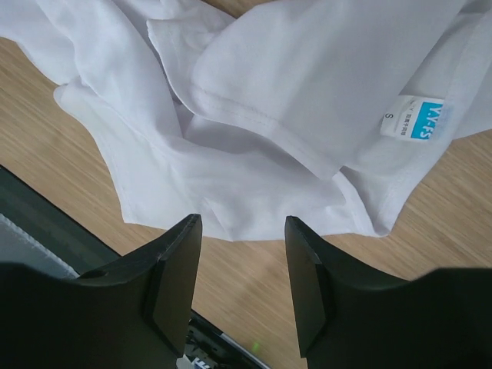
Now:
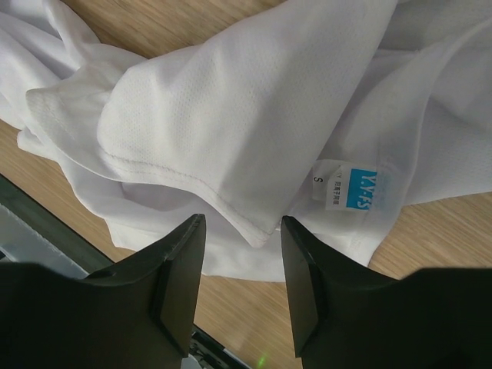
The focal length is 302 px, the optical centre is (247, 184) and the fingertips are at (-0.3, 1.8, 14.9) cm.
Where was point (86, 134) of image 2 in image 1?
[188, 67]
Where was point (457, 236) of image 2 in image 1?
[481, 170]
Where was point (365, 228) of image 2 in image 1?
[415, 163]
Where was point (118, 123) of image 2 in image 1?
[226, 59]
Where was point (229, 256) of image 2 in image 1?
[270, 210]
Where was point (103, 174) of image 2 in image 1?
[191, 109]
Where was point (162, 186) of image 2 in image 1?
[237, 128]
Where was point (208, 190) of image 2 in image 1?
[286, 132]
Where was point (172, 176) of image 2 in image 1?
[253, 117]
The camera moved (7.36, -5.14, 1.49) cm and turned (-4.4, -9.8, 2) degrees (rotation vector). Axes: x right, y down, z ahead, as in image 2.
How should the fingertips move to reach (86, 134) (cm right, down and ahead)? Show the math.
Match in image 1: (188, 67)
Lens distortion: small
With the camera's turn undone = (188, 67) rotated by (4.4, 9.8, -2) degrees = (235, 43)
Shift in x = 235 - 86 = 149 px
Pixels from centre = 235 - 247 = -12 px
Depth = (focal length × move right - pixels from centre × move ahead) / shift = (302 × 7.36 - (-12) × 1.49) / 149 = (2222.72 - (-17.88)) / 149 = 2240.6 / 149 = 15.0 cm
Right of the camera = (x - centre x) × depth / focal length = (86 - 247) × 15.0 / 302 = -8.0 cm
Down from the camera = (y - centre y) × depth / focal length = (134 - 184) × 15.0 / 302 = -2.5 cm
From the fingertips = (right, down, depth) - fingertips = (-8.0, -2.5, 15.0) - (-0.3, 1.8, 14.9) = (-7.7, -4.3, 0.1) cm
Between the fingers? no
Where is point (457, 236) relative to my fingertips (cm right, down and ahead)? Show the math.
Match in image 1: (481, 170)
Lens distortion: small
With the camera's turn undone = (481, 170) rotated by (4.4, 9.8, -2) degrees = (579, 131)
Shift in x = 579 - 457 = 122 px
Pixels from centre = 579 - 247 = 332 px
Depth = (focal length × move right - pixels from centre × move ahead) / shift = (302 × 7.36 - 332 × 1.49) / 122 = (2222.72 - 494.68) / 122 = 1728.04 / 122 = 14.2 cm
Right of the camera = (x - centre x) × depth / focal length = (457 - 247) × 14.2 / 302 = 9.9 cm
Down from the camera = (y - centre y) × depth / focal length = (236 - 184) × 14.2 / 302 = 2.4 cm
From the fingertips = (right, down, depth) - fingertips = (9.9, 2.4, 14.2) - (-0.3, 1.8, 14.9) = (10.2, 0.6, -0.7) cm
Between the fingers? no
